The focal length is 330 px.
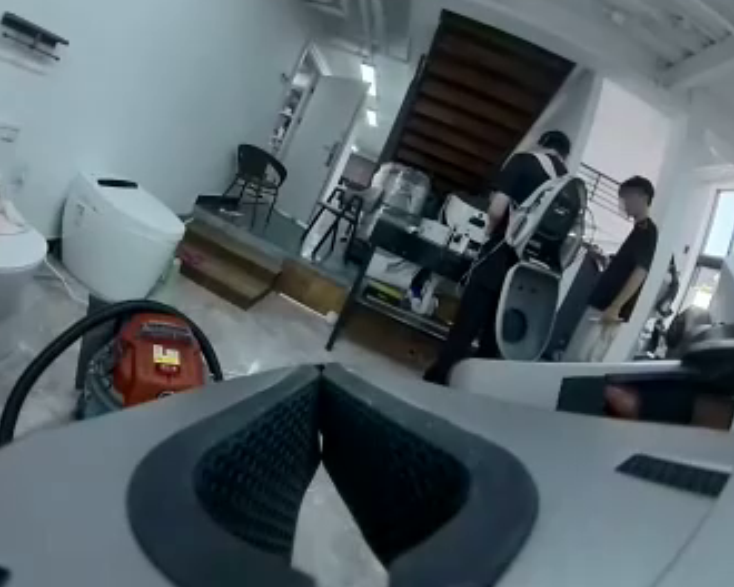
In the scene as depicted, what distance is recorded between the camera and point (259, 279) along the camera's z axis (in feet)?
7.561

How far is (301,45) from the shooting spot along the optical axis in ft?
9.489

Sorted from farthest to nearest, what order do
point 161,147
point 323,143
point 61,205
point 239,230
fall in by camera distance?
point 323,143, point 239,230, point 161,147, point 61,205

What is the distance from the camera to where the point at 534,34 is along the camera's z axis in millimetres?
1986

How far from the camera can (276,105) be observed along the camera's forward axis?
10.217ft

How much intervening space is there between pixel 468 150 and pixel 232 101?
8.650 ft

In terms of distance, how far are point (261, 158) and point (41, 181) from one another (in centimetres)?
180.1

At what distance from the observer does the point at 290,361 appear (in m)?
1.801

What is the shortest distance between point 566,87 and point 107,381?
3.745 metres

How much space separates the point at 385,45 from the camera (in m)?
3.127

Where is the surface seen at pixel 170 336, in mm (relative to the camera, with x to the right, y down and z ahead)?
(-478, 127, 766)

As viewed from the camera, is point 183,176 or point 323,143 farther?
point 323,143

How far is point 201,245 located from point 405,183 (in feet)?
6.773

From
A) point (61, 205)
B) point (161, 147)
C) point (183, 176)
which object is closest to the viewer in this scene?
point (61, 205)

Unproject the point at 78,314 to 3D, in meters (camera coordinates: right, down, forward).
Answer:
(-1.217, 0.160, 1.174)

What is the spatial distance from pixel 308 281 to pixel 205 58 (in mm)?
1761

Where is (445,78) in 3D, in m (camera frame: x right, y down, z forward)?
(0.855, -2.069, 2.889)

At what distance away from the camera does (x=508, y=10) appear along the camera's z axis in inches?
72.23

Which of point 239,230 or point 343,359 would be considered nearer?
point 343,359

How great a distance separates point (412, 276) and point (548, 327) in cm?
161.1

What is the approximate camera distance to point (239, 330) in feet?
5.962

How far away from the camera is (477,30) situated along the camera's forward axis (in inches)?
90.17

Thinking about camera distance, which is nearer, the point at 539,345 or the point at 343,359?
the point at 539,345
